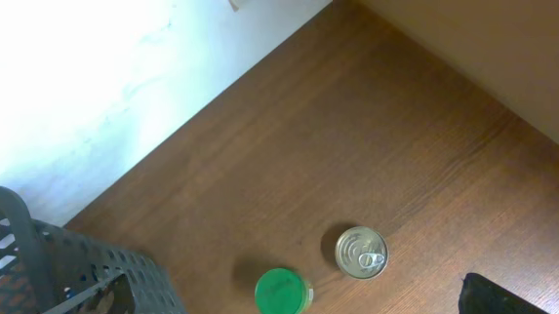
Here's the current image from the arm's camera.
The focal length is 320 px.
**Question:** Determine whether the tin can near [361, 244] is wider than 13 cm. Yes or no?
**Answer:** no

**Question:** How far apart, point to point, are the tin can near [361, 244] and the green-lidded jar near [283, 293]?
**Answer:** approx. 13.2 cm

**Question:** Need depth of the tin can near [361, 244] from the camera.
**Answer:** approx. 46.1 cm

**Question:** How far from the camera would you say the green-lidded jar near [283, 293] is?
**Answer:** approx. 41.3 cm

